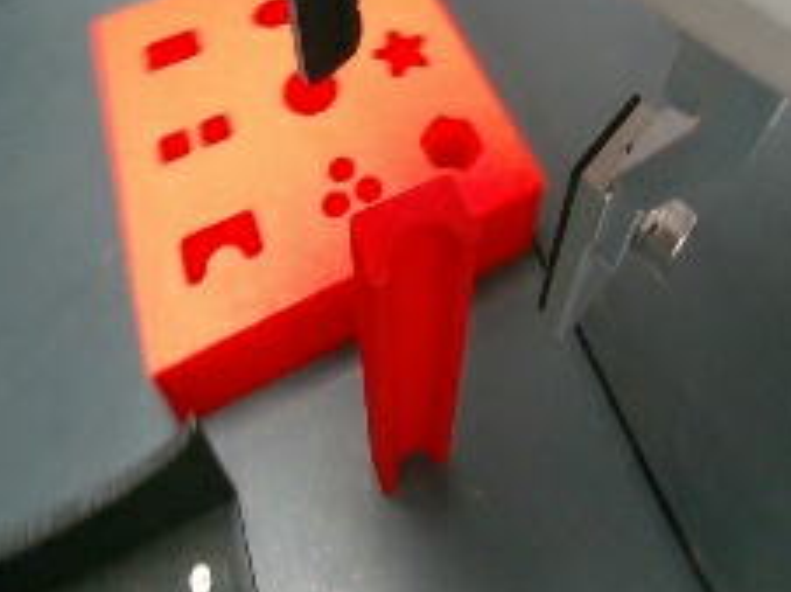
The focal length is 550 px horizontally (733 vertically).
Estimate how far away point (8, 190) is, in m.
0.38
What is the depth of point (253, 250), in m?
0.29
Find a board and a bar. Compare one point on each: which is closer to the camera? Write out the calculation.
Board: pixel (232, 152), depth: about 32.5 cm
Bar: pixel (414, 327), depth: about 21.7 cm
Depths: 21.7 < 32.5
Closer to the camera: bar
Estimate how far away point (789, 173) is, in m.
0.26
